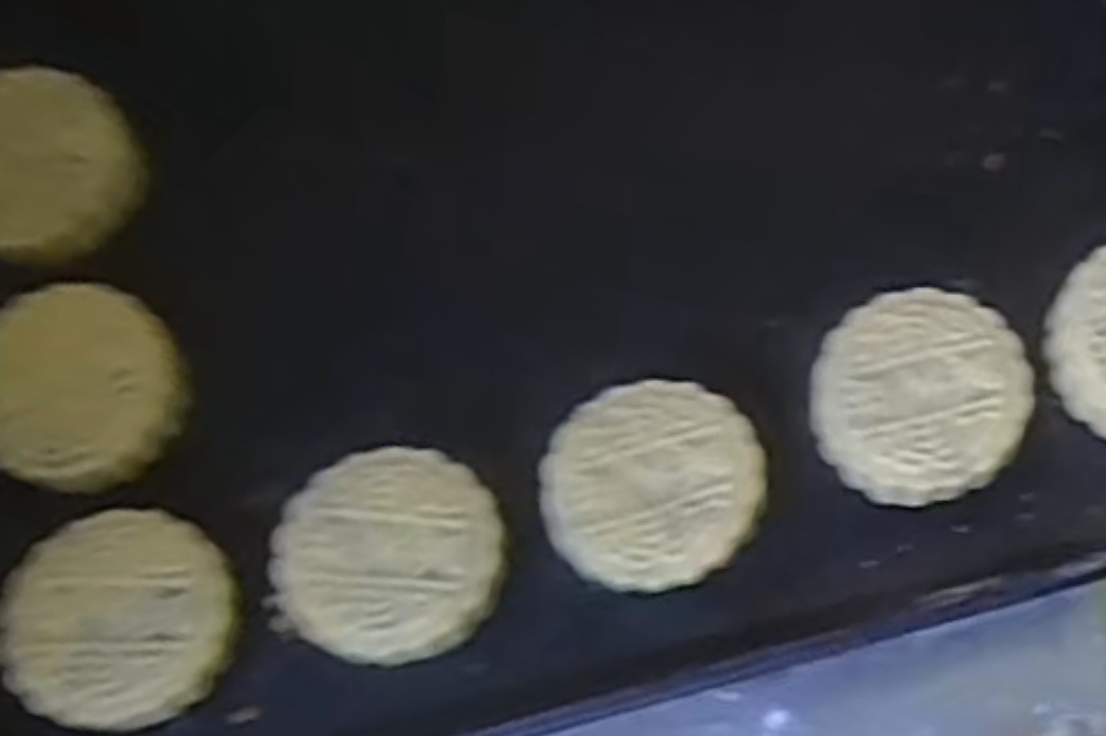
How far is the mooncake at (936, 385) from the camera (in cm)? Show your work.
Opposite edges: (809, 398), (1035, 398)
Actual size: about 7.8 cm
Size in pixels = 1035 - 809 = 226 px
Focal length: about 1350 px
Depth = focal length * actual size / size in pixels = 1350 * 7.8 / 226 = 46.6 cm
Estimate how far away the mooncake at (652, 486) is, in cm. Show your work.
Opposite edges: (538, 486), (767, 486)
Actual size: about 7.9 cm
Size in pixels = 767 - 538 = 229 px
Depth = focal length * actual size / size in pixels = 1350 * 7.9 / 229 = 46.6 cm
